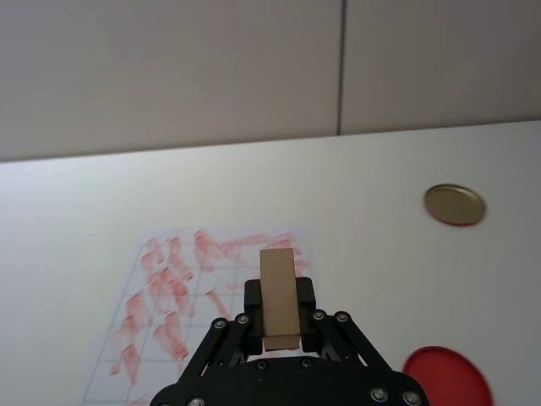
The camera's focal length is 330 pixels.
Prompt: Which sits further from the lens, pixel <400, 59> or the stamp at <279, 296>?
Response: Pixel <400, 59> is farther.

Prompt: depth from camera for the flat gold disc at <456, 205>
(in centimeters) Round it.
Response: About 38 cm.

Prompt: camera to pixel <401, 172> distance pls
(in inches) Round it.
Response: Its depth is about 17 in.

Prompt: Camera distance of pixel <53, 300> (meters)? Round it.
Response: It's roughly 0.35 m from the lens.

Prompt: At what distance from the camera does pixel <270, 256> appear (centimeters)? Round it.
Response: 17 cm.

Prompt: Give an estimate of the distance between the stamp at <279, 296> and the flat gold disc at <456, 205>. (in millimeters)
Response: Best guess: 309 mm.

